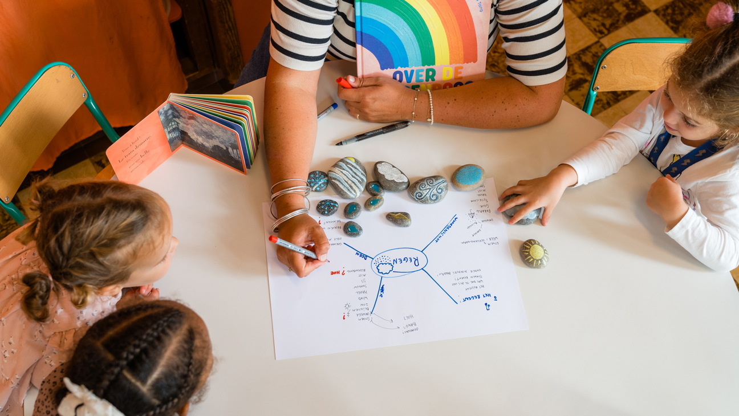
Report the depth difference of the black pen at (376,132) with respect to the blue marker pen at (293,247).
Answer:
Roughly 173 mm.
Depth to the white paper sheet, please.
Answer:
Roughly 946 mm.
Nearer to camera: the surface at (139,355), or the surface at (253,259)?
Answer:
The surface at (139,355).
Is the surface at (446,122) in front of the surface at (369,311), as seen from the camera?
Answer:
No.
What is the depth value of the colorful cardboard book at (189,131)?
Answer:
Roughly 1006 mm.
